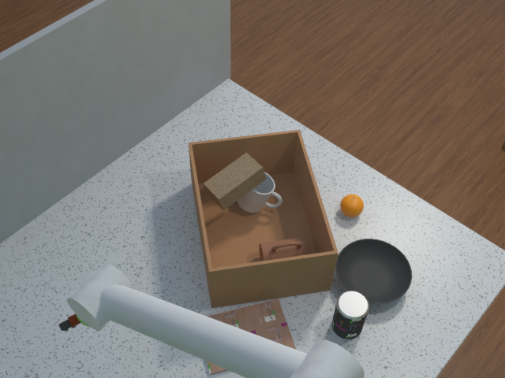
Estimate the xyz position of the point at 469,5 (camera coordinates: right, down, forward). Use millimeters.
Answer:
(1259, -1067, 3764)

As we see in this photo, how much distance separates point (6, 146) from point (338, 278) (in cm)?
85.5

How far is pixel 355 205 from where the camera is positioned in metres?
1.73

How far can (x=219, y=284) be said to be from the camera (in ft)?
4.96

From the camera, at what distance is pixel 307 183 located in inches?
66.72

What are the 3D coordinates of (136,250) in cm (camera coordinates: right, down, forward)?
(-30.1, 15.9, 169.3)

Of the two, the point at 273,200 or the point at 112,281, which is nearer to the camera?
the point at 112,281

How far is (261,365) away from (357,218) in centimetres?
100.4

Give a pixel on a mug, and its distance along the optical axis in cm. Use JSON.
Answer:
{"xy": [259, 200], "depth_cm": 170.8}

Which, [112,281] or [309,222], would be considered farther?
[309,222]

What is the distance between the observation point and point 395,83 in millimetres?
3327

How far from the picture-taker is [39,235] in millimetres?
1715

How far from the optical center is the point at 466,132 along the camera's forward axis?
311.9cm

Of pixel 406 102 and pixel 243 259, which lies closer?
pixel 243 259

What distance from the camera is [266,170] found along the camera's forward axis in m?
1.84

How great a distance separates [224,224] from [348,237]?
0.33 meters

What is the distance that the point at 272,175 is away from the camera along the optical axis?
6.096 ft

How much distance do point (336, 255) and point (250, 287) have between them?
22.0cm
